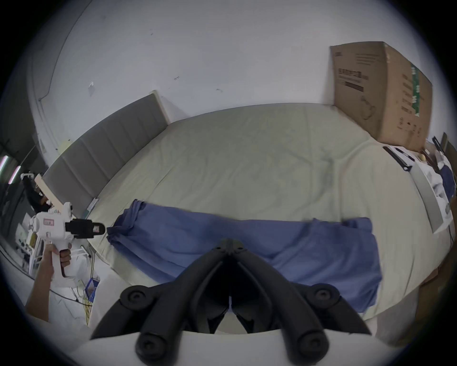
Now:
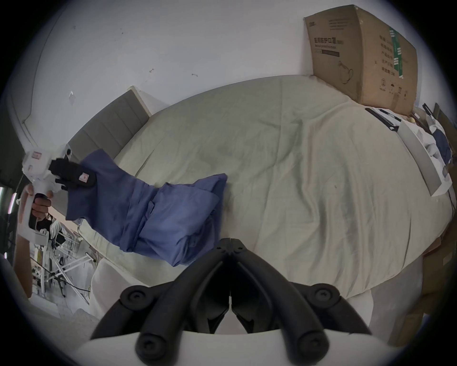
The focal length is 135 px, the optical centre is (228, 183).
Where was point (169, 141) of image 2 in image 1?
[193, 158]
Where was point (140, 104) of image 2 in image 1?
[160, 110]
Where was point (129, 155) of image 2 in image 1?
[146, 163]
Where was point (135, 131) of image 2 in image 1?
[152, 137]
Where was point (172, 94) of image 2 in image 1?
[194, 106]
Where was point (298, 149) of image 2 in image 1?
[330, 189]
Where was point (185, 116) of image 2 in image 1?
[209, 132]
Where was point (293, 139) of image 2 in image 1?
[324, 178]
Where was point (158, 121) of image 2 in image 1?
[178, 132]
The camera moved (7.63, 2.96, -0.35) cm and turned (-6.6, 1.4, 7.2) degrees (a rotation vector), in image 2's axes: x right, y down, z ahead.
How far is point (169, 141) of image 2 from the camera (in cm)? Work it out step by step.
Same point in image 1: (193, 158)
Lens distortion: too large to triangulate
Estimated depth ~ 50.1 cm
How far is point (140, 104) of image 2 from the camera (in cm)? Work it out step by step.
Same point in image 1: (160, 110)
Lens distortion: too large to triangulate
Estimated depth ~ 94.6 cm
